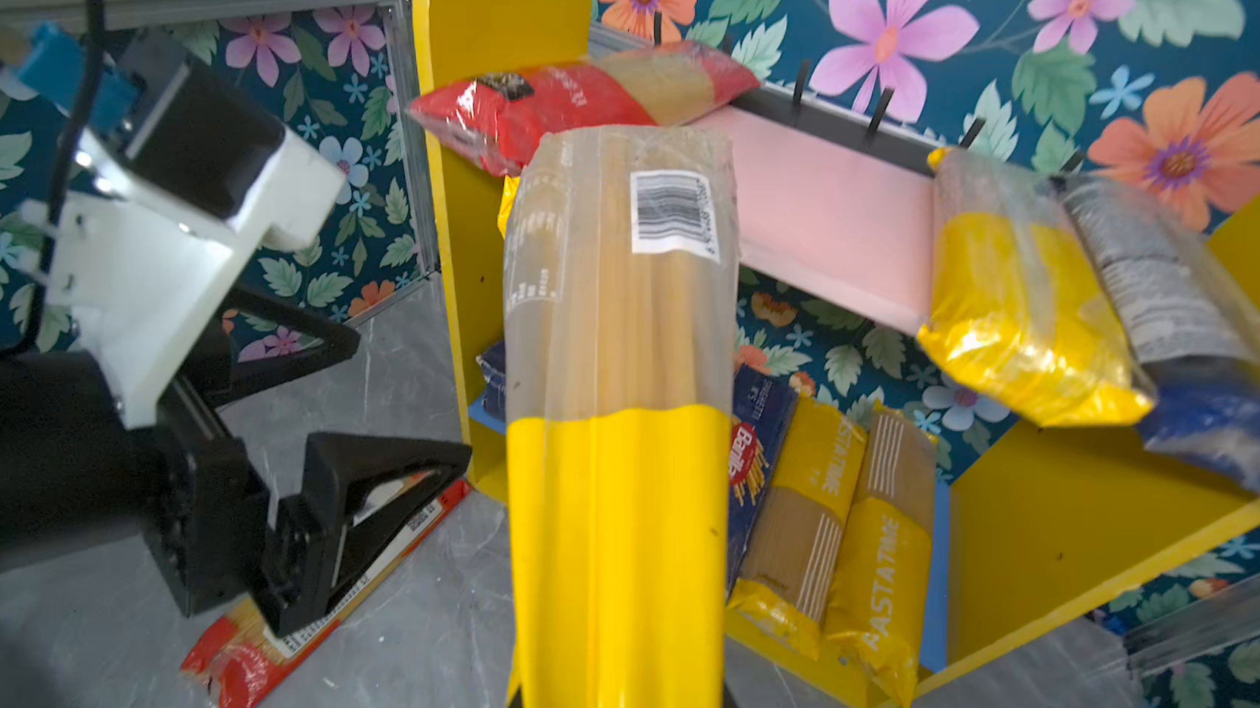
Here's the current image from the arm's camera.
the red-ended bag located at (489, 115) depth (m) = 0.258
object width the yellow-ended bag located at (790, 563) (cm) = 7.5
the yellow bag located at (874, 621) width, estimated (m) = 0.077
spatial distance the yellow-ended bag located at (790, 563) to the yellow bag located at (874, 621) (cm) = 7.1
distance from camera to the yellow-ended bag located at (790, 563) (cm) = 41.8
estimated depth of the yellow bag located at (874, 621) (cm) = 38.3
